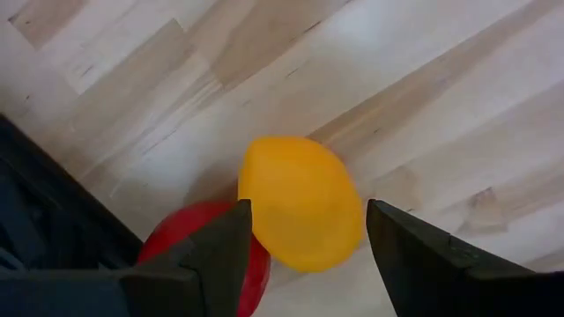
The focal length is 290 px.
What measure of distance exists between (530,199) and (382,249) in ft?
0.49

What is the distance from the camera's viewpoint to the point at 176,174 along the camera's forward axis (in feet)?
0.57

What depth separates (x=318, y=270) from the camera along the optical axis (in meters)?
0.13

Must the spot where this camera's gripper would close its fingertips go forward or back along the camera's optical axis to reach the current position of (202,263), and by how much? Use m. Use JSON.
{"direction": "back", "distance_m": 0.049}

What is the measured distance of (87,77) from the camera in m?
0.15

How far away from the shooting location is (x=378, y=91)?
0.15m

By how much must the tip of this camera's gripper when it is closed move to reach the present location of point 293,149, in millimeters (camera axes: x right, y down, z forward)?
(-6, -24, 16)

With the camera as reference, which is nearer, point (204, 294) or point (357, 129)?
point (204, 294)

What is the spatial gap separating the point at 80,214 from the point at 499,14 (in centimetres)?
24.5

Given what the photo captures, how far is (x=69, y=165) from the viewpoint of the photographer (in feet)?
0.56

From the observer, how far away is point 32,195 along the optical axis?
0.15 metres

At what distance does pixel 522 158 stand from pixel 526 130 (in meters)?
0.02

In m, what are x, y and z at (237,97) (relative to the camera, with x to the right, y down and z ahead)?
(-0.025, -0.034, 0.152)

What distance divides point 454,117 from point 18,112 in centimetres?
24.1

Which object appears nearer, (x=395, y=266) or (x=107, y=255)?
(x=395, y=266)

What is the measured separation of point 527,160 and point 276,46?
6.23 inches

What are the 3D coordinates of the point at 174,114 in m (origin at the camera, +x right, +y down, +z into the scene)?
(-0.060, -0.025, 0.157)

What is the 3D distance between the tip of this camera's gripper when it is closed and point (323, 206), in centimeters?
1.5

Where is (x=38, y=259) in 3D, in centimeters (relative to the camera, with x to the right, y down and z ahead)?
(-12.9, 5.1, 14.8)

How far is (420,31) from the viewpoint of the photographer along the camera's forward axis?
0.449ft

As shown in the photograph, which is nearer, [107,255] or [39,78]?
[39,78]

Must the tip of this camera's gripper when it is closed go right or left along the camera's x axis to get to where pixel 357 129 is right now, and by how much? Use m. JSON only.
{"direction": "right", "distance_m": 0.030}

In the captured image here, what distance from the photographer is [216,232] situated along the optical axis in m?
0.08

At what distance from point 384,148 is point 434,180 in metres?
0.04

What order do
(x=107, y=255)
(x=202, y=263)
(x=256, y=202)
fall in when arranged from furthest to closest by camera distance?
(x=107, y=255)
(x=256, y=202)
(x=202, y=263)

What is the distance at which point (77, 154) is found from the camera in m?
0.17

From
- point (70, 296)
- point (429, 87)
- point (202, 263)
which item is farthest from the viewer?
point (429, 87)
